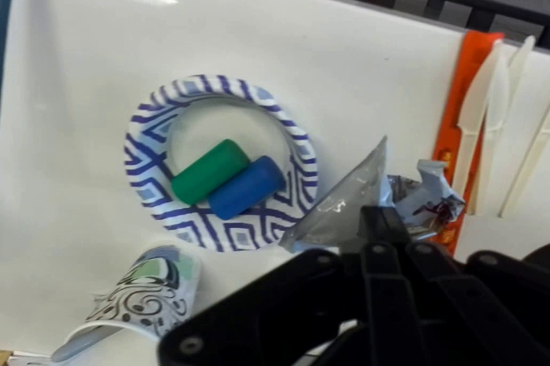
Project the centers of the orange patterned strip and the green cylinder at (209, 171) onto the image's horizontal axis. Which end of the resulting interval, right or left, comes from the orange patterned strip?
Right

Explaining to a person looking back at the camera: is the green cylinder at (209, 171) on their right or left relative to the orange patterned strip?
Right

